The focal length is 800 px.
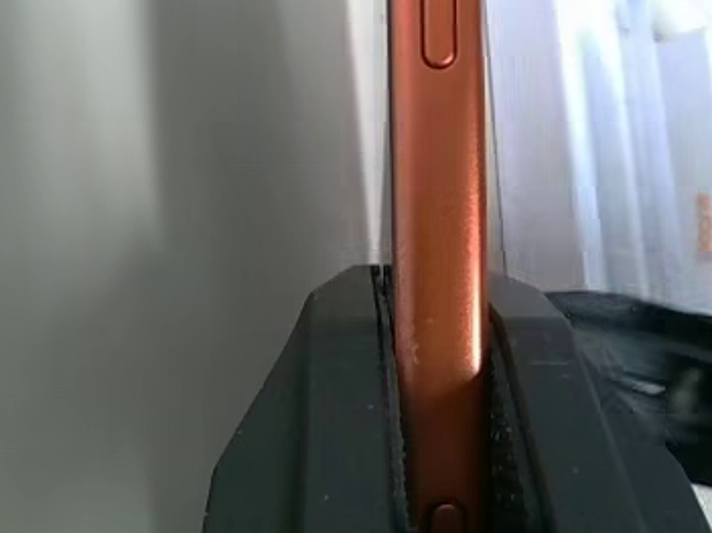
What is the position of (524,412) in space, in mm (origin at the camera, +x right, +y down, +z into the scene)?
(14, 12, 66)

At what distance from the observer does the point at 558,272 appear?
0.761 ft

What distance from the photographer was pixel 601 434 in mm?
65

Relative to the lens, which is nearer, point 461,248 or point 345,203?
point 461,248

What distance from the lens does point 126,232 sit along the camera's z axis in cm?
11.2

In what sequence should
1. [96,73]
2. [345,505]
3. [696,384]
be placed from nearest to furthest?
[345,505] < [96,73] < [696,384]

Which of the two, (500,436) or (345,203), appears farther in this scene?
(345,203)

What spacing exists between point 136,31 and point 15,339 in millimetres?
51

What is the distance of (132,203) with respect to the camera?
4.48 inches

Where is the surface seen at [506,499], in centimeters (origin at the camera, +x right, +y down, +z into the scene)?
(1.2, 1.9, 6.7)

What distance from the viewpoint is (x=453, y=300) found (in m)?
0.074

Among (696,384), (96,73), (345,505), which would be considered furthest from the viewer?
(696,384)

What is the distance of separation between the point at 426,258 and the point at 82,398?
0.052m

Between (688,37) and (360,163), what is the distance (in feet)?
0.880

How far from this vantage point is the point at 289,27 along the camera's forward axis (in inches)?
5.97

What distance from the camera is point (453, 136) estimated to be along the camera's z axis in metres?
0.076

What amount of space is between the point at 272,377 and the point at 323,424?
0.033 ft

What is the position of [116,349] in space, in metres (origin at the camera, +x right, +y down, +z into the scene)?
(-0.032, 0.011, 0.107)

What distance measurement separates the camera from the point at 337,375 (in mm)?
71

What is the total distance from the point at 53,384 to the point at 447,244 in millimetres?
54

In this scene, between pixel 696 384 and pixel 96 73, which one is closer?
pixel 96 73

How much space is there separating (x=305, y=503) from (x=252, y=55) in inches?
3.91

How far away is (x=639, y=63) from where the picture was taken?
34.6 cm
